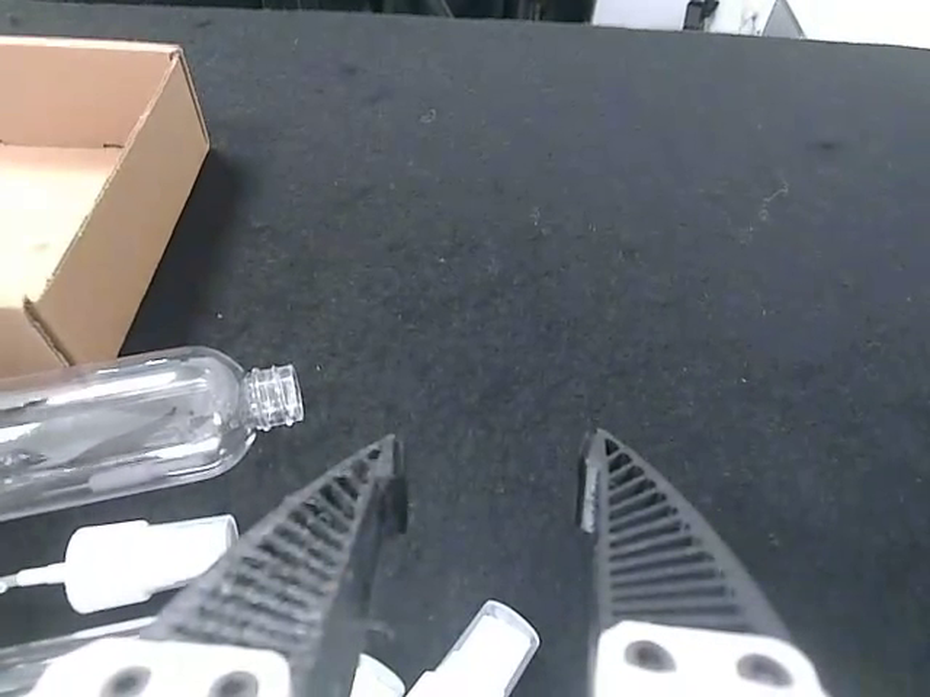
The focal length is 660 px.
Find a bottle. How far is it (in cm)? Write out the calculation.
Position in the image: (134, 424)
Edges: (131, 357), (156, 488)
Size in pixels = √((156 − 131)² + (488 − 357)²) = 133 px
Actual size ≈ 4.0 cm
Distance from the camera = focal length × actual size / size in pixels = 660 × 4.0 / 133 = 19.8 cm
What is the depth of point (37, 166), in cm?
29.7
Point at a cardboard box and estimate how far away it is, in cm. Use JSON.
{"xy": [105, 144], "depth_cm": 30.1}
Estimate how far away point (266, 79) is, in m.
0.342
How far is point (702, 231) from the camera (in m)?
0.275
